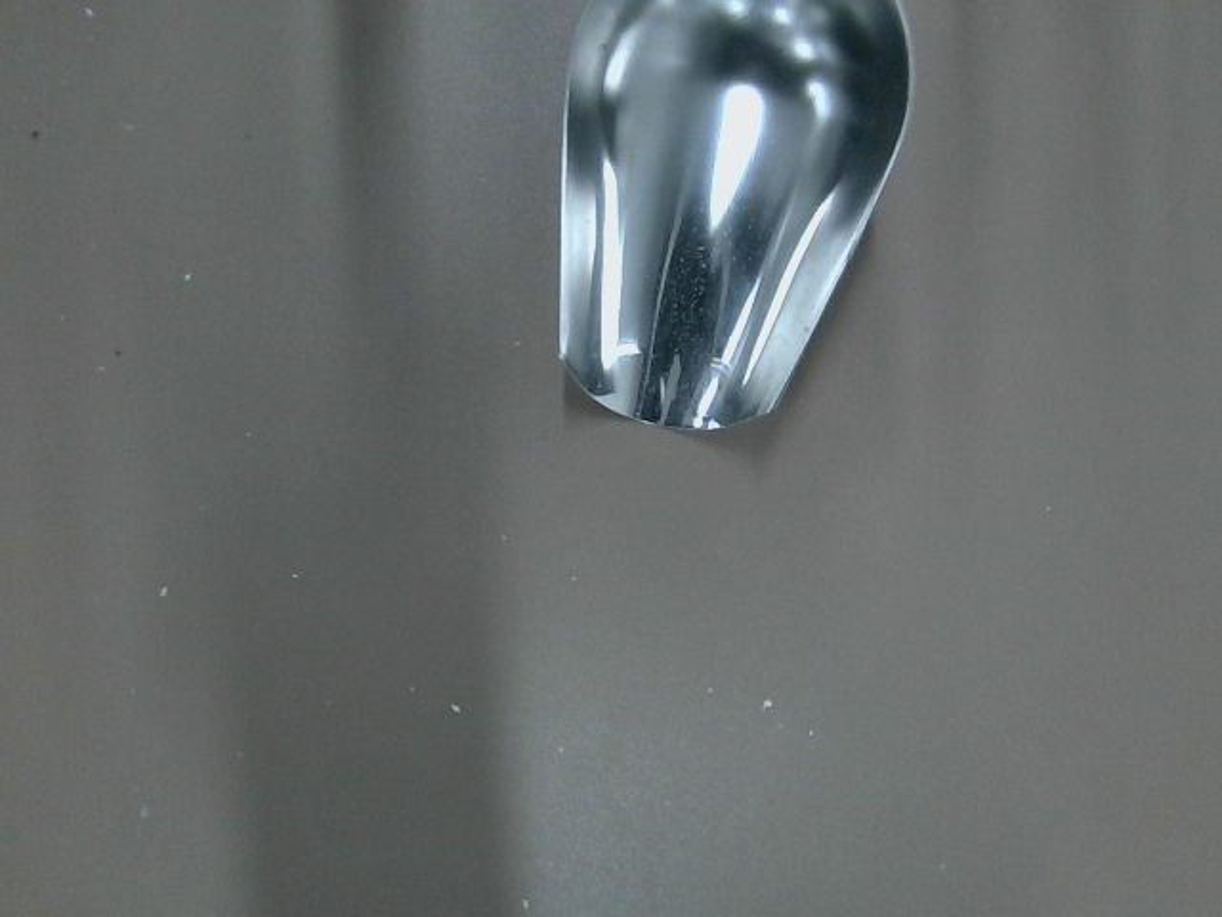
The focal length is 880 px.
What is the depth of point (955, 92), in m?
0.283
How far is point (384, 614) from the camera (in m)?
0.287
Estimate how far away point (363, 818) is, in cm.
28.9
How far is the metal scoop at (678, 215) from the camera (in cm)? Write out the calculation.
Actual size ~ 9.1 cm
Opposite edges: (560, 215), (871, 215)
Size in the image = 871 - 560 = 311 px
Depth = focal length * actual size / size in the image = 880 * 9.1 / 311 = 25.7 cm
